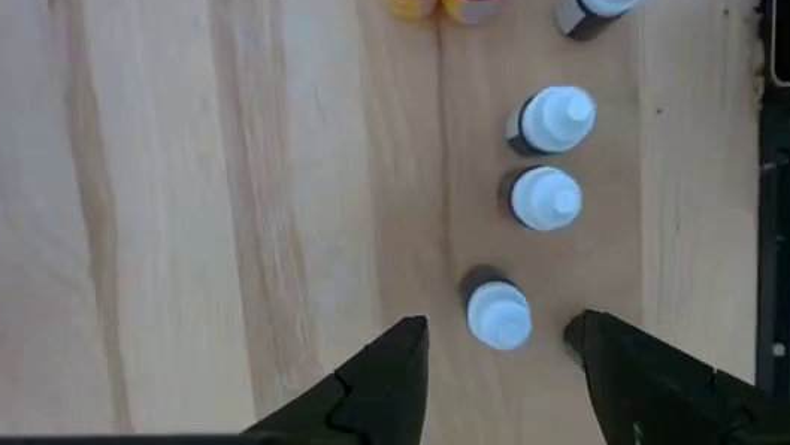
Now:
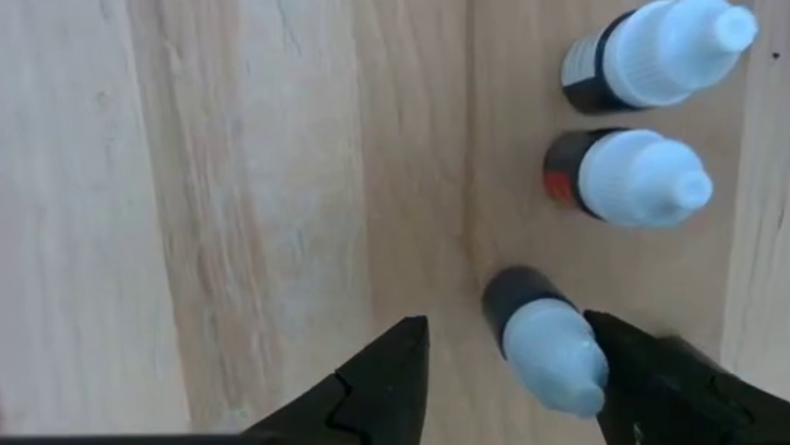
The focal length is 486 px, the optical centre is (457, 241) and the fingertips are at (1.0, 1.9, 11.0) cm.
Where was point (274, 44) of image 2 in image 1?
[312, 123]
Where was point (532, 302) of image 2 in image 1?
[484, 284]
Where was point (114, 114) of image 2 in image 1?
[208, 168]
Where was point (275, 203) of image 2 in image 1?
[313, 230]
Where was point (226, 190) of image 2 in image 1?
[279, 222]
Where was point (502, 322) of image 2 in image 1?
[466, 301]
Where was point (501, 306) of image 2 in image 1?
[468, 292]
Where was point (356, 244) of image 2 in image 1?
[368, 255]
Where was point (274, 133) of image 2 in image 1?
[311, 182]
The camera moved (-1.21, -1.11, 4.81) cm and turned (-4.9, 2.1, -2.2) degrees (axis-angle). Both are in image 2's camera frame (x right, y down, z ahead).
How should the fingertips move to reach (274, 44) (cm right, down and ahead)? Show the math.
In image 1: (312, 123)
Lens distortion: small, but the parallax is too slight for a reliable depth
Depth ≈ 10.4 cm
Right of the camera = (x − centre x) × depth ÷ focal length = (274 − 457) × 10.4 ÷ 486 = -3.9 cm
Down from the camera = (y − centre y) × depth ÷ focal length = (44 − 241) × 10.4 ÷ 486 = -4.2 cm
Offset = (right, down, depth) − fingertips = (-3.9, -4.2, 10.4) − (1.0, 1.9, 11.0) = (-4.9, -6.1, -0.6) cm
Between the fingers? no
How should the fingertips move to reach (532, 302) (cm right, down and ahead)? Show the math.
In image 1: (484, 284)
Lens distortion: small
With the camera's turn undone = (484, 284) rotated by (4.9, -2.1, 2.2) degrees = (465, 243)
Shift in x = 465 − 532 = -67 px
Pixels from centre = 465 − 457 = 8 px
Depth = (focal length × move right − pixels from centre × move ahead) ÷ shift = (486 × (-1.21) − 8 × 4.81) ÷ (-67) = (-588.06 − 38.48) ÷ (-67) = -626.54 ÷ (-67) = 9.4 cm
Right of the camera = (x − centre x) × depth ÷ focal length = (532 − 457) × 9.4 ÷ 486 = 1.5 cm
Down from the camera = (y − centre y) × depth ÷ focal length = (302 − 241) × 9.4 ÷ 486 = 1.2 cm
Offset = (right, down, depth) − fingertips = (1.5, 1.2, 9.4) − (1.0, 1.9, 11.0) = (0.5, -0.7, -1.6) cm
Between the fingers? maybe
